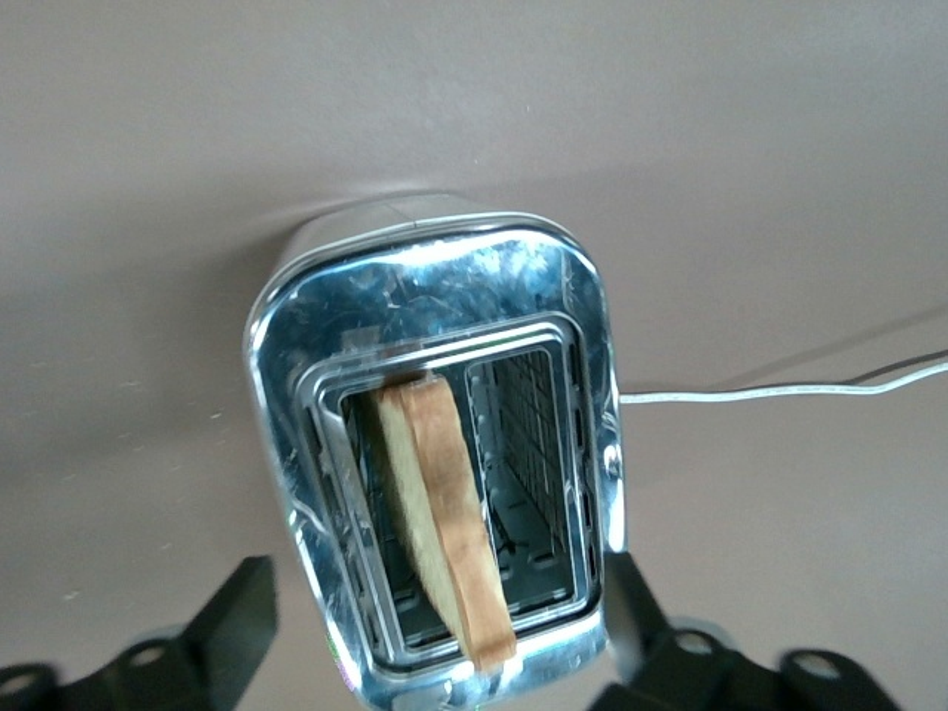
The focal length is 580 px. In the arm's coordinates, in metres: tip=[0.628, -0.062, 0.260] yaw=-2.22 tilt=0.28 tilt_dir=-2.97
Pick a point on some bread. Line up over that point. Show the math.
Bread: at (433, 495)
Where the gripper would land: (420, 488)
Gap right in the picture ≈ 0.005 m
Gap up in the picture ≈ -0.003 m
Picture right, in the arm's axes = (cos(yaw), sin(yaw)) = (cos(-2.22), sin(-2.22)) = (-0.605, -0.797)
Picture up, in the arm's axes = (-sin(yaw), cos(yaw)) = (0.797, -0.605)
Move = gap right * picture right + gap up * picture up = 0.005 * (-0.605, -0.797) + (-0.003) * (0.797, -0.605) = (-0.005, -0.002) m
New position = tip + move = (0.628, -0.062) + (-0.005, -0.002) = (0.623, -0.064) m
Distance to move = sqrt((-0.005)^2 + (-0.002)^2) = 0.005 m
Already lined up (within 0.02 m)? 0.005 < 0.02, so yes
